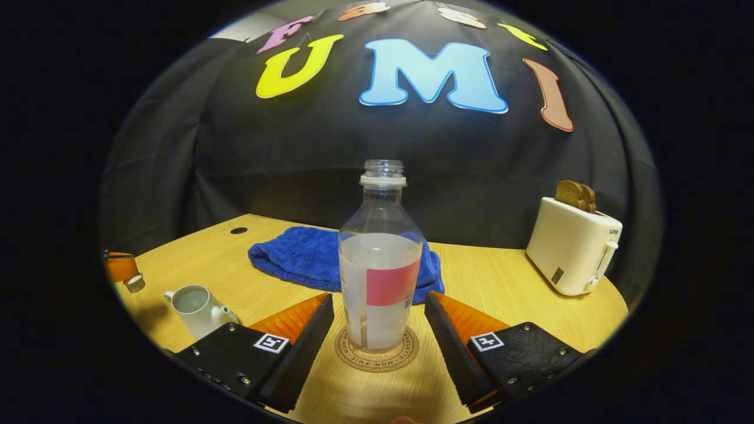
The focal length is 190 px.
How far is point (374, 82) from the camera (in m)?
0.35
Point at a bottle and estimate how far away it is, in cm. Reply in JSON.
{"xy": [380, 239], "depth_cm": 10.8}
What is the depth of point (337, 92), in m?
0.38
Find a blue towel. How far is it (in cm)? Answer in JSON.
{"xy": [297, 257], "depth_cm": 28.4}
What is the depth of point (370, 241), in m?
0.11
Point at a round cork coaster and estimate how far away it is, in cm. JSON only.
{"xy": [370, 358], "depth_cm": 12.6}
